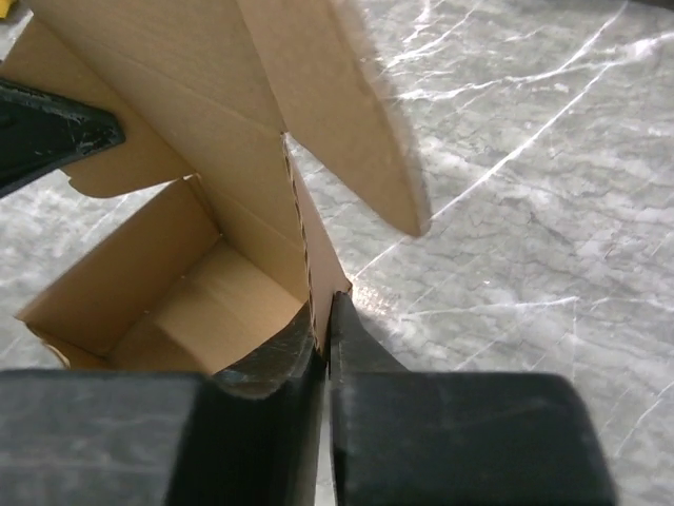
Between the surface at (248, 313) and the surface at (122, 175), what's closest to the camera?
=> I'd say the surface at (122, 175).
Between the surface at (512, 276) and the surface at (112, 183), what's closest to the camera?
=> I'd say the surface at (112, 183).
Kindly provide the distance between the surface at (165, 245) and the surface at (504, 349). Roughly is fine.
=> It comes to 7 inches.
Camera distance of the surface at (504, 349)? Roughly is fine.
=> The camera is 8 inches from the surface at (504, 349).
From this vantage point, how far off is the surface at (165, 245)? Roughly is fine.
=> 9 inches from the camera.
